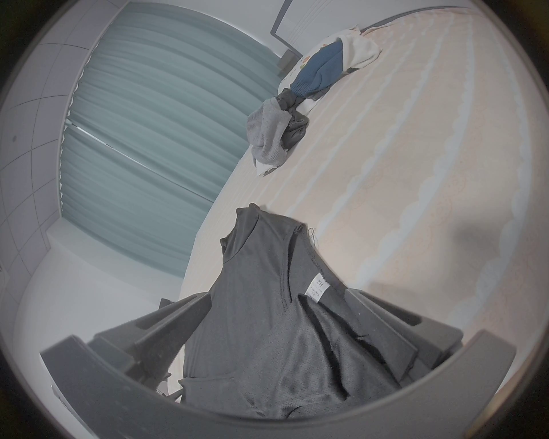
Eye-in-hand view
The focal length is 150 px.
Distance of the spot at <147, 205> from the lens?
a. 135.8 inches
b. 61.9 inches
b

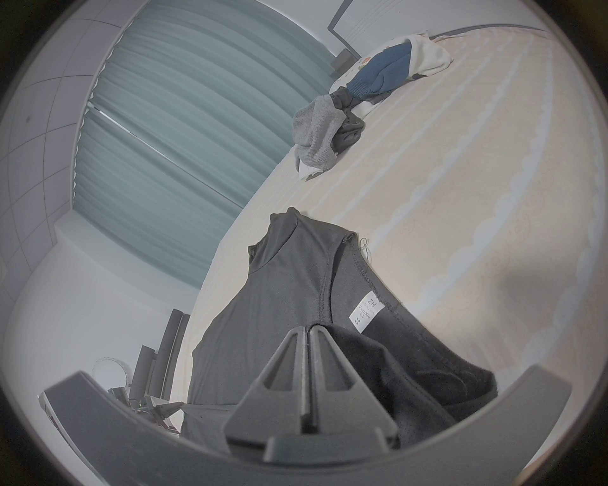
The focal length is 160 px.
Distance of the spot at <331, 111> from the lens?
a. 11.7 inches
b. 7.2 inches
a

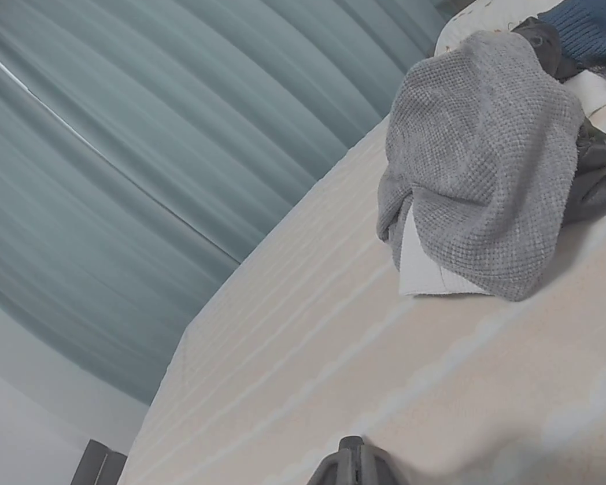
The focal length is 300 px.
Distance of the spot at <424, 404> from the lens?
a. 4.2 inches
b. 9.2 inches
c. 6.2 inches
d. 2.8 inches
c

